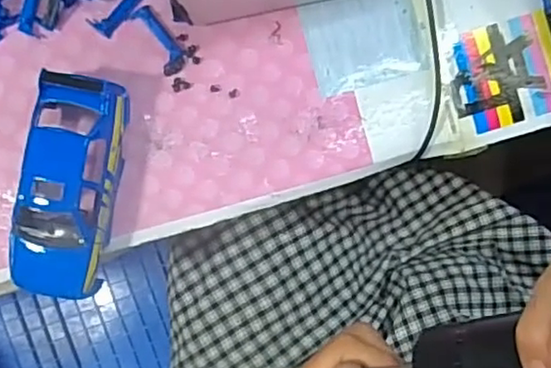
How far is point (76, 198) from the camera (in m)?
0.350
